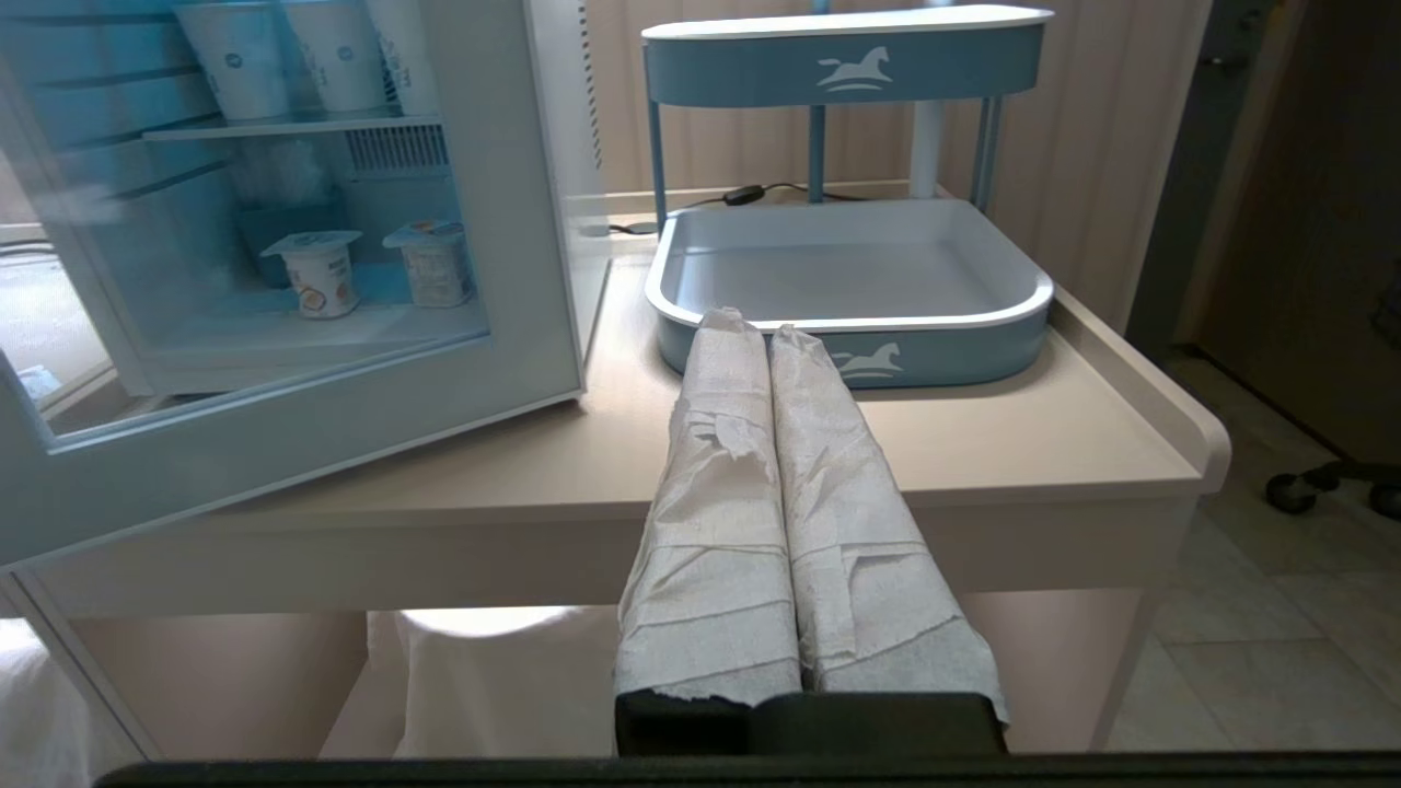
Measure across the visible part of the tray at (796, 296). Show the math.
Physical size ≈ 33.0 cm
Edge pixels: (649, 301), (1053, 288)
Size in the image = √((1053 - 649)² + (301 - 288)²) = 404 px
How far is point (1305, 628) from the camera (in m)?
1.44
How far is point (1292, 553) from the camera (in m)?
1.58
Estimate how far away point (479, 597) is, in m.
0.51
